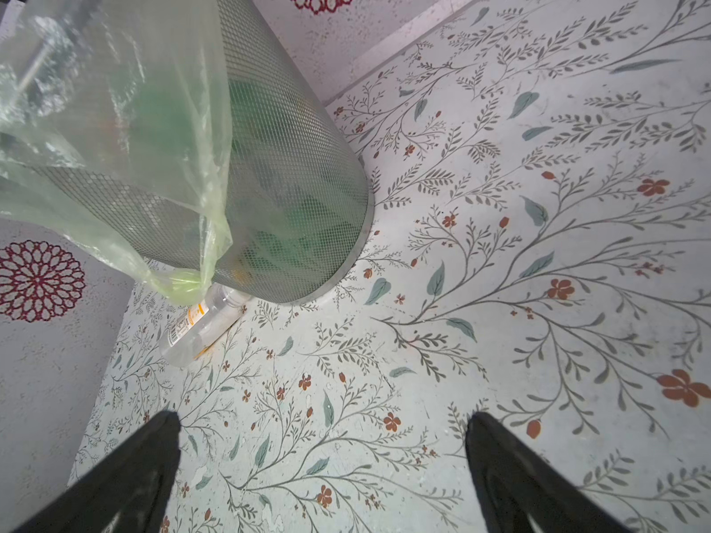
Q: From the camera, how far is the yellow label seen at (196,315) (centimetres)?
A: 38 cm
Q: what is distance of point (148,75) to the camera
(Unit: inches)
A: 6 in
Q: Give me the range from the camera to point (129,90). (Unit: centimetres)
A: 14 cm
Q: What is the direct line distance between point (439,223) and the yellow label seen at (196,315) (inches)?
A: 13 in
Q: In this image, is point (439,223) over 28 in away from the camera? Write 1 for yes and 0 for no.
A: 0
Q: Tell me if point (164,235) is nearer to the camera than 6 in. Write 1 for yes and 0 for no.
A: 0
